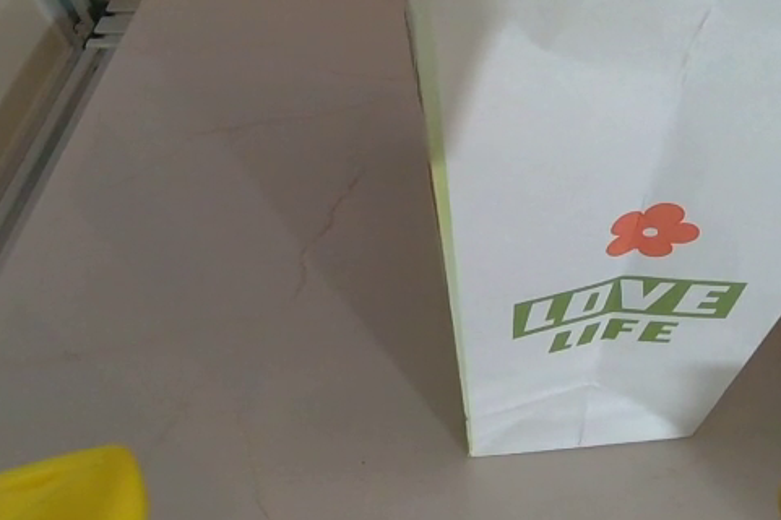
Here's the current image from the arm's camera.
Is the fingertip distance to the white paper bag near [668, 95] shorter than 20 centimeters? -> Yes.
